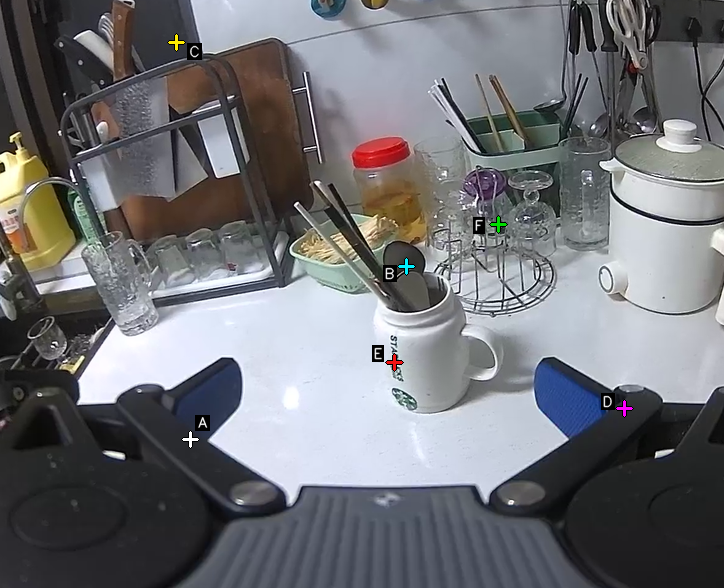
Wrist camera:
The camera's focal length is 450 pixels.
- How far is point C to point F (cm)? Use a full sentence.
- In the real scene, point C and point F are separated by 63.2 cm, point to point.
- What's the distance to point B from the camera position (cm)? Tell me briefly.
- Measured from the camera, point B is 39.8 cm away.
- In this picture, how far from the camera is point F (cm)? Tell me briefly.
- Point F lies at roughly 58.2 cm from the camera.
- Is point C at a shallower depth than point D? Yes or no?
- no
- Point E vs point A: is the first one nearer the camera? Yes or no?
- no
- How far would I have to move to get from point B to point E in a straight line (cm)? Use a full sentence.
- The straight-line distance between point B and point E is 8.9 cm.
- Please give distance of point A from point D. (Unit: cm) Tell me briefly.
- Point A and point D are 7.9 cm apart.
